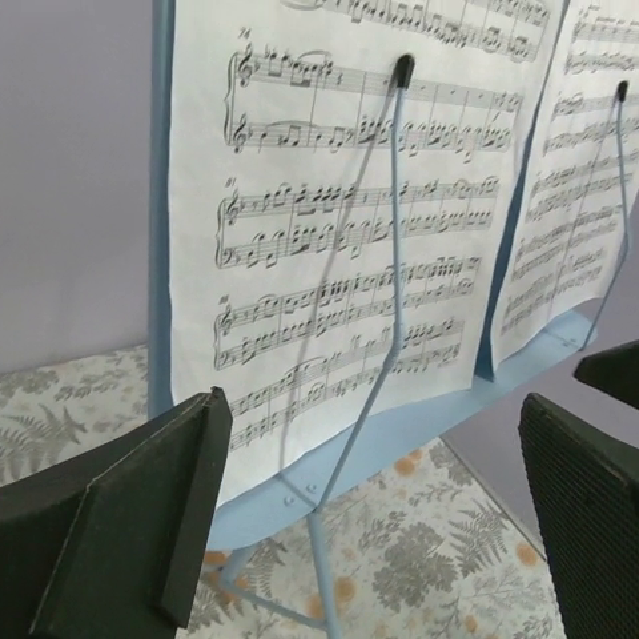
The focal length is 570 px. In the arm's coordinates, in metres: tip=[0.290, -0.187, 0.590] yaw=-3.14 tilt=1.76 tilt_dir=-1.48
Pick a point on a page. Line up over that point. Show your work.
Page: pixel (623, 36)
Going straight down, the gripper lands: below the picture
Error right in the picture ~ 0.124 m
Error up in the picture ~ 0.280 m
Picture right, in the arm's axes = (cos(yaw), sin(yaw)) = (cos(-3.14), sin(-3.14)) = (-1.000, -0.002)
Picture up, in the arm's axes = (-sin(yaw), cos(yaw)) = (0.002, -1.000)
Move = error right * picture right + error up * picture up = 0.124 * (-1.000, -0.002) + 0.280 * (0.002, -1.000) = (-0.123, -0.280) m
New position = tip + move = (0.290, -0.187) + (-0.123, -0.280) = (0.167, -0.467) m
Length of the move = sqrt((-0.123)**2 + (-0.280)**2) = 0.306 m
Lined up to begin with (within 0.02 m)? 0.306 >= 0.02, so no
